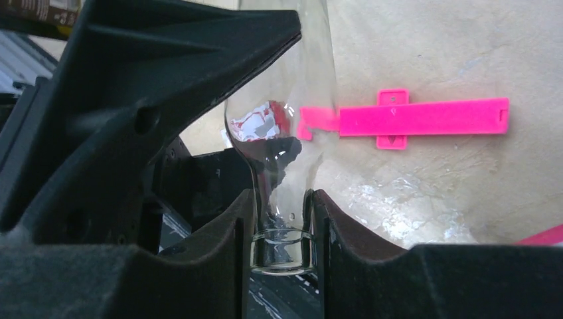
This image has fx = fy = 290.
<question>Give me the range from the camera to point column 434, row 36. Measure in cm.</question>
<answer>22.8 centimetres</answer>
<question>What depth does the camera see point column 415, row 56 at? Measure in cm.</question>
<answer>23.6 centimetres</answer>
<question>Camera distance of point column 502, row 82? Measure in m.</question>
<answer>0.214 metres</answer>
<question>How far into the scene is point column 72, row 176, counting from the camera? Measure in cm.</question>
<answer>6.7 centimetres</answer>
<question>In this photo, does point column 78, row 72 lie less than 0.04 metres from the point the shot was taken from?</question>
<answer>No</answer>
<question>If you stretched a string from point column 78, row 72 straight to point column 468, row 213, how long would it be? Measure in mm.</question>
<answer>274 millimetres</answer>
